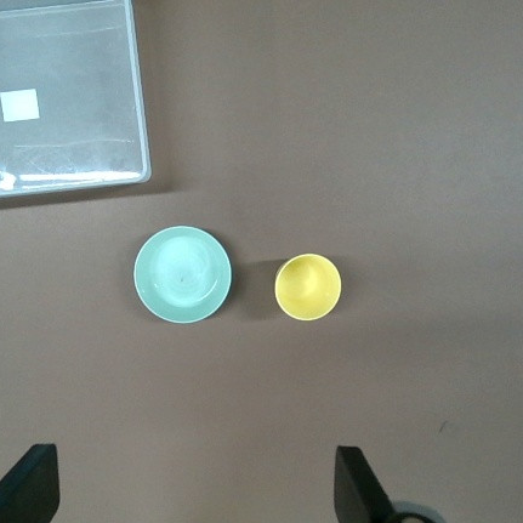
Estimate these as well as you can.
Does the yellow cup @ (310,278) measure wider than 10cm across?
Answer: no
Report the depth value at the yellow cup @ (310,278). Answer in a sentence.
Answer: In camera coordinates, the yellow cup @ (310,278) has a depth of 60.7cm.
